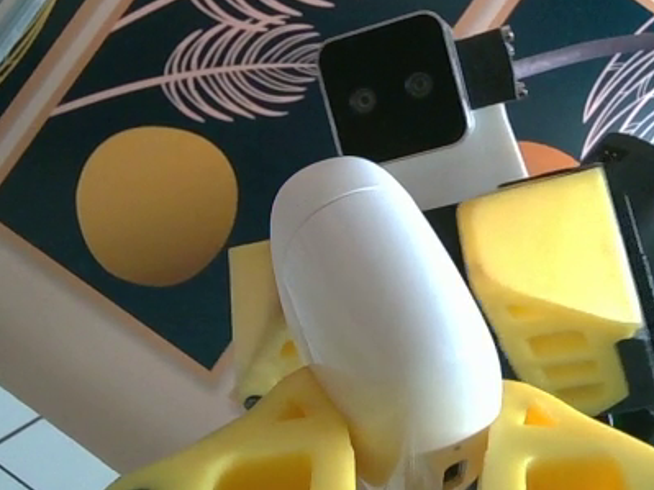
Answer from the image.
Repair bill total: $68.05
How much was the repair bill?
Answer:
The repair bill was $68.05.
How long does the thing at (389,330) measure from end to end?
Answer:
5 centimeters.
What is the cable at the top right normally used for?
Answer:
Carrying power or data
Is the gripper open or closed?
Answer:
Closed around a white object
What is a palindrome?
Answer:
A palindrome is a word or phrase that reads the same forwards and backwards.
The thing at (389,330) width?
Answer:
2 centimeters.
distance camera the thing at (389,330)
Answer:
8 centimeters.
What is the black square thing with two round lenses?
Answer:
A camera module
